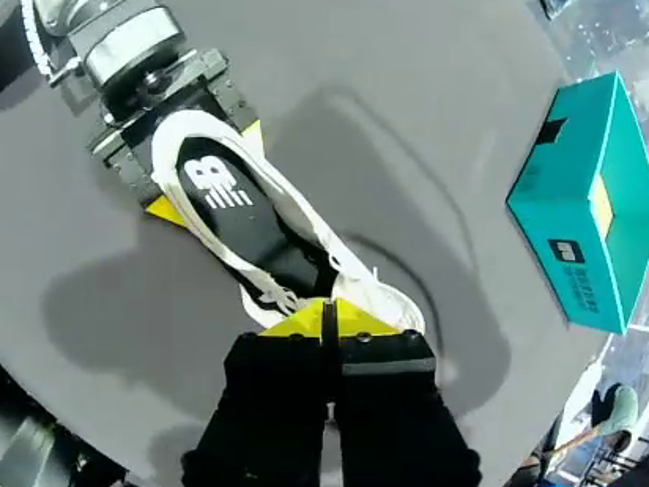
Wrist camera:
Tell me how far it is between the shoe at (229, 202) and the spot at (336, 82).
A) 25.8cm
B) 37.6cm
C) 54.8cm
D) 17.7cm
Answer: D) 17.7cm
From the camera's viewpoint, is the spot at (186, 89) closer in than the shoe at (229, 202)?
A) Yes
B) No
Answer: A) Yes
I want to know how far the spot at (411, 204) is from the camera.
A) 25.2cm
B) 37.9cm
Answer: B) 37.9cm
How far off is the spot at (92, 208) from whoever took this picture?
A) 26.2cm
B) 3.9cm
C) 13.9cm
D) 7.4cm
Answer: A) 26.2cm
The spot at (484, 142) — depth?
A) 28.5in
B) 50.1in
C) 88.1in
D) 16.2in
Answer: D) 16.2in
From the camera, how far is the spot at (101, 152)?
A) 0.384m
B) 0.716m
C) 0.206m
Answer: C) 0.206m
